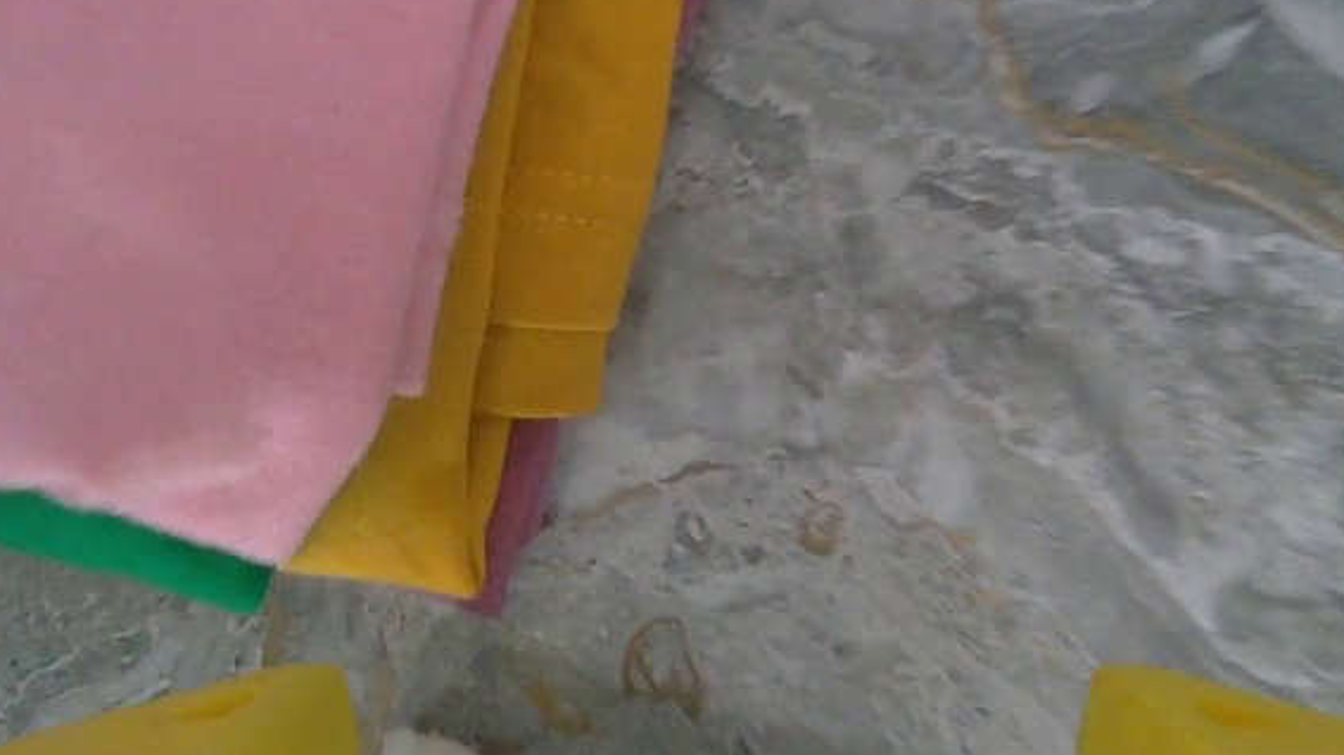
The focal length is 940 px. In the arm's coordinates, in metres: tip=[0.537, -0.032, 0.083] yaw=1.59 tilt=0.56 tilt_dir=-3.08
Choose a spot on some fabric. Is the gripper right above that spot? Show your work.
Fabric: at (186, 198)
Going straight down, the gripper lands at: (724, 624)
Error right in the picture ~ -0.054 m
Error up in the picture ~ 0.052 m
Picture right, in the arm's axes = (cos(yaw), sin(yaw)) = (cos(1.59), sin(1.59)) = (-0.019, 1.000)
Picture up, in the arm's axes = (-sin(yaw), cos(yaw)) = (-1.000, -0.019)
Move = error right * picture right + error up * picture up = -0.054 * (-0.019, 1.000) + 0.052 * (-1.000, -0.019) = (-0.051, -0.055) m
Target = tip + move = (0.537, -0.032) + (-0.051, -0.055) = (0.486, -0.087) m
Distance to move = sqrt((-0.051)**2 + (-0.055)**2) = 0.075 m
Lined up (within 0.02 m)? 0.075 >= 0.02, so no
